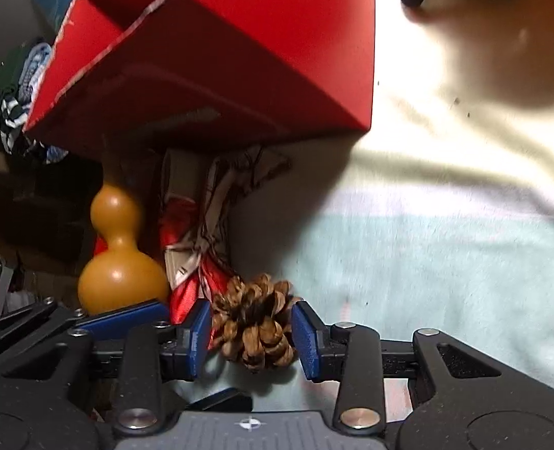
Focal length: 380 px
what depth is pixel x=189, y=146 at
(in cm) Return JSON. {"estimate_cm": 26.9}
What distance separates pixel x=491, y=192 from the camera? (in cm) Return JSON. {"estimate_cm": 15.2}
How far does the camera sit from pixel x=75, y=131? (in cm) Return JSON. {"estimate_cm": 26.7}
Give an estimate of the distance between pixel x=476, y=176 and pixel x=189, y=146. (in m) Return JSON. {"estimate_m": 0.195}
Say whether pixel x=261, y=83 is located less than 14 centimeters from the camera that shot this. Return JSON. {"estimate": false}
